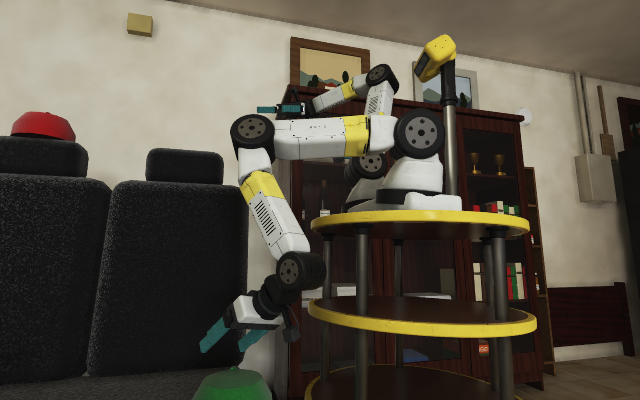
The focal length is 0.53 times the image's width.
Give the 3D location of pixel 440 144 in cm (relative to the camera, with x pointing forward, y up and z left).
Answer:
(80.1, 12.9, -28.0)

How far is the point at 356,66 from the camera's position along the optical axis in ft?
8.633

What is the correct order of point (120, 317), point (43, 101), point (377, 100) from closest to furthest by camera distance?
1. point (120, 317)
2. point (377, 100)
3. point (43, 101)

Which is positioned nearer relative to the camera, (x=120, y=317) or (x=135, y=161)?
(x=120, y=317)

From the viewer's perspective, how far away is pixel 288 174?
1.957m

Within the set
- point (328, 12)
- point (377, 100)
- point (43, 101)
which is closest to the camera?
point (377, 100)

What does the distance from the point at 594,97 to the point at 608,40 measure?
69.8 cm

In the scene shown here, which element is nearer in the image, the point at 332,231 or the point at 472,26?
the point at 332,231

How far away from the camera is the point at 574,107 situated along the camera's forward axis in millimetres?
3222

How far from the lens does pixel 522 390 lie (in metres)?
2.130

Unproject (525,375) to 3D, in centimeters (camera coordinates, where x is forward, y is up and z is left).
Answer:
(209.8, -106.8, -125.0)

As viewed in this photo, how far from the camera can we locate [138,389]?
34.22 inches

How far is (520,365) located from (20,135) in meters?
2.652

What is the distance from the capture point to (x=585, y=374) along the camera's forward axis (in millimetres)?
2421

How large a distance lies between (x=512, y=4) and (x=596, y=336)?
2655 millimetres

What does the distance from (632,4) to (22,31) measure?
3.966 m

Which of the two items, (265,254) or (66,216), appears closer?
(66,216)

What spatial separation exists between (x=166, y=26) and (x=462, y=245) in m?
2.388

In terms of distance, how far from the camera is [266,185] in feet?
2.371

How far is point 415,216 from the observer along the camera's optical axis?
713 millimetres

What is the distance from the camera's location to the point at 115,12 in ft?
7.328

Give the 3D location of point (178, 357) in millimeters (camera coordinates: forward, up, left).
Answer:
(1008, -460, 414)

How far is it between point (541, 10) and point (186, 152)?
8.685ft
